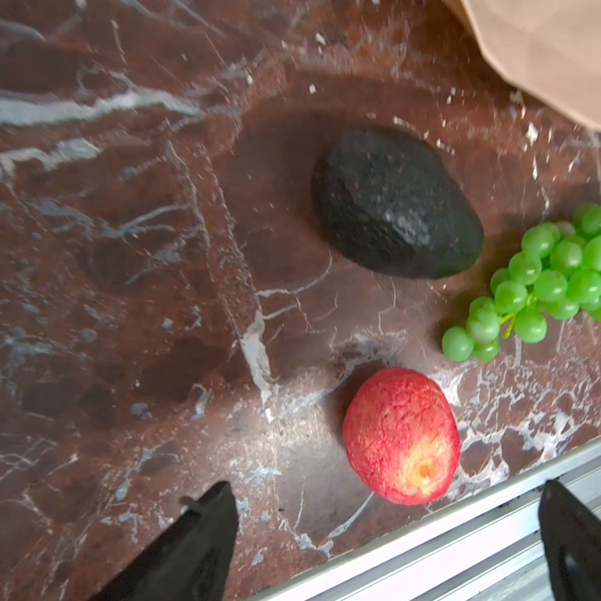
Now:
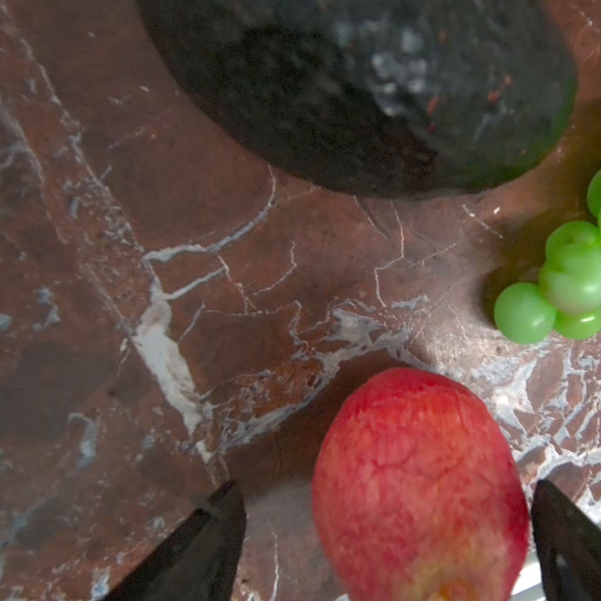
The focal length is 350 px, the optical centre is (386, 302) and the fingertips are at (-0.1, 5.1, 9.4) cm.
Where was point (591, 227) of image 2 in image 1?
[491, 300]
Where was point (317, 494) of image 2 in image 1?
[352, 426]
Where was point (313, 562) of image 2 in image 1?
[326, 498]
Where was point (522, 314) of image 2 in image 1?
[456, 343]
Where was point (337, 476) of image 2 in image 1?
[369, 413]
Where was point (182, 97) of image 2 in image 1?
[291, 212]
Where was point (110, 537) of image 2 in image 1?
[201, 471]
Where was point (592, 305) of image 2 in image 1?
[491, 339]
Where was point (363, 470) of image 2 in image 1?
[384, 408]
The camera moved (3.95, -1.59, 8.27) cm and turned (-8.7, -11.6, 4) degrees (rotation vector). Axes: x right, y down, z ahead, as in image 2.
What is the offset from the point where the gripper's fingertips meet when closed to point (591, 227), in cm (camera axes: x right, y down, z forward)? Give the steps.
In image 1: (491, 300)
Lens distortion: small, but non-square pixels can throw off triangulation
Depth by eye ≈ 11.1 cm
Right of the camera ≈ 6.5 cm
Down from the camera ≈ -2.2 cm
Offset = (right, down, depth) - fingertips = (6.5, -2.2, 11.1) - (-0.1, 5.1, 9.4) = (6.6, -7.3, 1.7) cm
Would the fingertips close on that exact spot? no
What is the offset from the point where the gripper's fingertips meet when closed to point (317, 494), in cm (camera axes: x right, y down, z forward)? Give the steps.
In image 1: (352, 426)
Lens distortion: small
Corrected for the turn = (352, 426) rotated by (8.7, 11.6, -4) degrees = (430, 369)
Parallax in y = 369 - 494 = -125 px
Pixels from centre = 369 - 302 = 67 px
Depth = (focal length * move down - pixels from centre * move ahead) / parallax = (350 * (-1.59) - 67 * 8.27) / (-125) = (-556.5 - 554.09) / (-125) = -1110.59 / (-125) = 8.9 cm
Right of the camera ≈ -1.8 cm
Down from the camera ≈ 4.6 cm
Offset = (right, down, depth) - fingertips = (-1.8, 4.6, 8.9) - (-0.1, 5.1, 9.4) = (-1.7, -0.5, -0.5) cm
Would the fingertips close on that exact spot? yes
